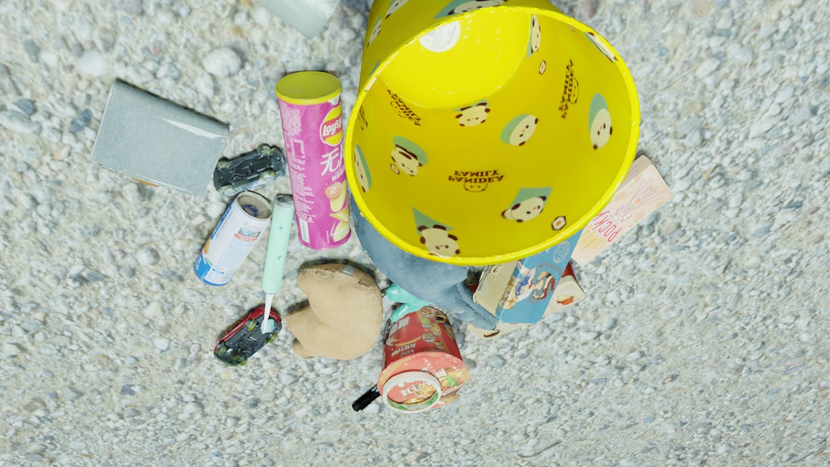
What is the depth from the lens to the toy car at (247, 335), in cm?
90.2
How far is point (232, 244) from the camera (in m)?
0.750
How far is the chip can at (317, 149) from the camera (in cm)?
70.6
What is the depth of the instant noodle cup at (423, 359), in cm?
91.8
